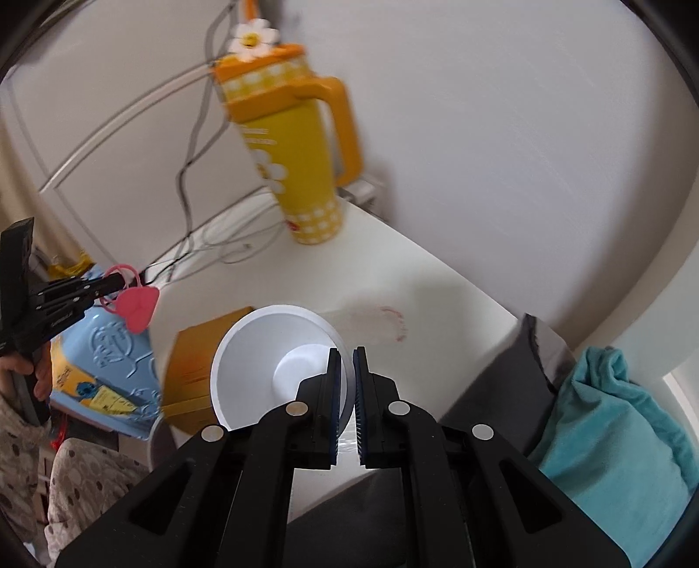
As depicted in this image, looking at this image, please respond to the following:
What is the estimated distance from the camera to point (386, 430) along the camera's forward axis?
0.238 feet

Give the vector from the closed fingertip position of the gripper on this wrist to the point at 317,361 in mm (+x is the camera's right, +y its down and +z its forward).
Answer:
(-16, 2, 19)

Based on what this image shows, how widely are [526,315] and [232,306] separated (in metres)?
0.350

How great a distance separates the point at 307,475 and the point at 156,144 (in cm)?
51.4

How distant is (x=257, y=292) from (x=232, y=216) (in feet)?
0.732

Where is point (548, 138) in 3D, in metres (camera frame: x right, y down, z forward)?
(0.188, -0.143, 0.163)

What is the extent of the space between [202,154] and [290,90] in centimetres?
28.5

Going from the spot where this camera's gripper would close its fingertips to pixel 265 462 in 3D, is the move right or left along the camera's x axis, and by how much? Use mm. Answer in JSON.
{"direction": "left", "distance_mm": 20}

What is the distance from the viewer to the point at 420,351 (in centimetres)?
25.2

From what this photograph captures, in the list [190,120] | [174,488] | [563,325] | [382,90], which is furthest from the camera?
[190,120]

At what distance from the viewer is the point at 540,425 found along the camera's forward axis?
0.532ft

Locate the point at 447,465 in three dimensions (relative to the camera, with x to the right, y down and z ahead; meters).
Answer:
(0.025, 0.042, 0.052)

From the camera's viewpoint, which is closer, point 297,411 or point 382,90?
point 297,411

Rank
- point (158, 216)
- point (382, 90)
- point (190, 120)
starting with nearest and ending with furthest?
point (382, 90) → point (190, 120) → point (158, 216)

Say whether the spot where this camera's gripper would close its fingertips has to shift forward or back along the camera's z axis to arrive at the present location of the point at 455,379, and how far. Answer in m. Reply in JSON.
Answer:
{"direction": "forward", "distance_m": 0.098}

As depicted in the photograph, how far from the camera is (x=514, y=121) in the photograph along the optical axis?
183mm

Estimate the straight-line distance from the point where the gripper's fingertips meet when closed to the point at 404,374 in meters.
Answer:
0.132

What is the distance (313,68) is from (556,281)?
50.7 centimetres

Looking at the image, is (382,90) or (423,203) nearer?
(382,90)

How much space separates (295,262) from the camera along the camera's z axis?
359mm

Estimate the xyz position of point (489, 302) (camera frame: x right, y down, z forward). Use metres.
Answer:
(0.160, 0.010, 0.266)

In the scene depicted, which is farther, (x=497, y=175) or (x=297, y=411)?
(x=497, y=175)

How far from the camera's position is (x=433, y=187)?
35.0 cm

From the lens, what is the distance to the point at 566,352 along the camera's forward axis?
19.3 cm

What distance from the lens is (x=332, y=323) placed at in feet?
0.958

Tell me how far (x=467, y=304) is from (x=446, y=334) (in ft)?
0.148

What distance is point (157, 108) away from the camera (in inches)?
10.97
